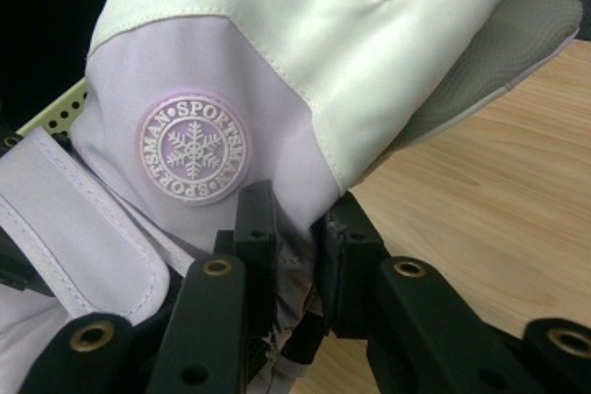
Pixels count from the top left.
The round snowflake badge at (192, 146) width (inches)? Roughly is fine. approx. 1 inch
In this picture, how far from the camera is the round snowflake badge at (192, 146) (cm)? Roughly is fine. approx. 8 centimetres
